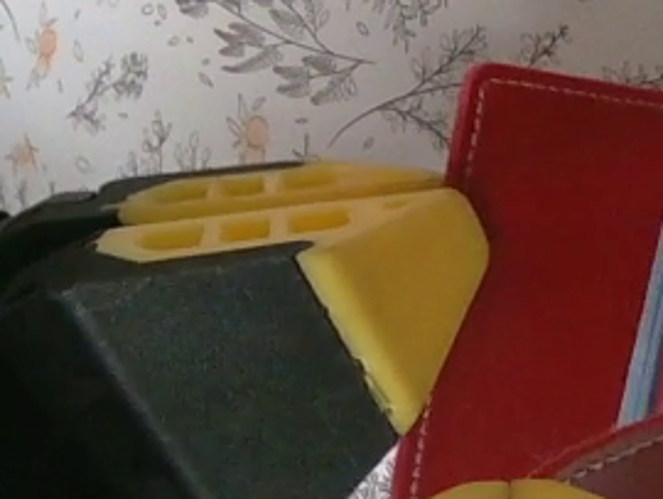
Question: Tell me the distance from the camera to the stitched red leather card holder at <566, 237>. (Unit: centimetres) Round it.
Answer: Approx. 17 centimetres.

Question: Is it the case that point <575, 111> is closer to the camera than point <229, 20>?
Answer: Yes.

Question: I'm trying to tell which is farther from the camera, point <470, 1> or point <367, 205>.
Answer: Point <470, 1>.

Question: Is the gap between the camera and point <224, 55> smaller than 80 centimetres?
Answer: Yes.

